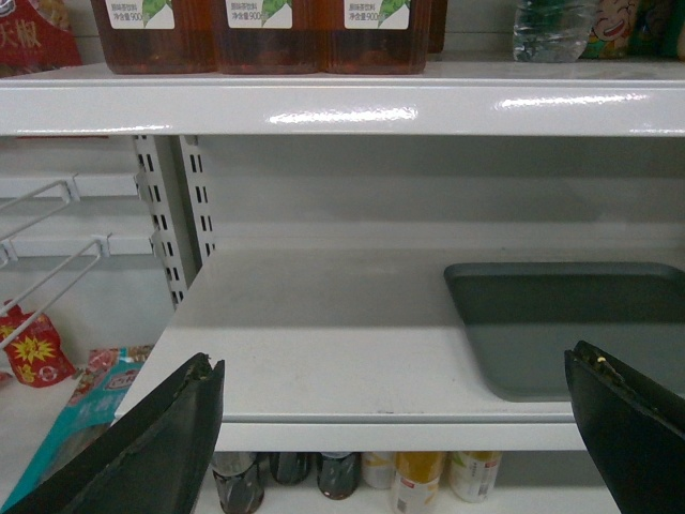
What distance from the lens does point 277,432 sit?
40.0 cm

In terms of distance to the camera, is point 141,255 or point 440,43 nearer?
point 440,43

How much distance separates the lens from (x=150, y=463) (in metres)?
0.073

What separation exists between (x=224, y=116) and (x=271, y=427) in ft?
0.906

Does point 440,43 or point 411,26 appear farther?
point 440,43

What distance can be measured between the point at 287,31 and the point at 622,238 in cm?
63.2

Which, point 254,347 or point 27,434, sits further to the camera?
point 27,434

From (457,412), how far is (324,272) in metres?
0.299

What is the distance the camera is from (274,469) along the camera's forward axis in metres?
0.633

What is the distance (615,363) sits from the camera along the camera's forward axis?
0.087 meters

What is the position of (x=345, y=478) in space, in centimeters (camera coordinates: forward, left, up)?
(61.4, 0.8, -30.2)

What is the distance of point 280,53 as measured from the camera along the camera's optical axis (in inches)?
11.22

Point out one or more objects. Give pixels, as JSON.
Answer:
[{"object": "tray", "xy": [577, 321]}]

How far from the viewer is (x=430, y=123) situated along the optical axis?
27.0cm

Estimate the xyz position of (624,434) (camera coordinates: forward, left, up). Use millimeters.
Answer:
(83, -53, -32)

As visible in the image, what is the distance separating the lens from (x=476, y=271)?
62.0 cm

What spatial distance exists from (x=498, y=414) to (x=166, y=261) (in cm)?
56.0

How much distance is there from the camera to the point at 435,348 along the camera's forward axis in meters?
0.485
